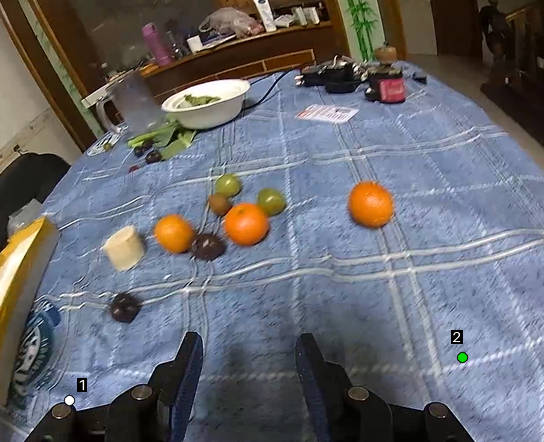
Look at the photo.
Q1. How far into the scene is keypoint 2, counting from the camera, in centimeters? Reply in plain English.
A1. The camera is separated from keypoint 2 by 12.0cm.

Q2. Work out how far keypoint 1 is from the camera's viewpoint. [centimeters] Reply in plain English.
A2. From where the picture was taken, keypoint 1 is about 14.6cm away.

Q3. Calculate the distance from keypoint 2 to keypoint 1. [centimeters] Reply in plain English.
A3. From keypoint 2 to keypoint 1 it is 29.2cm.

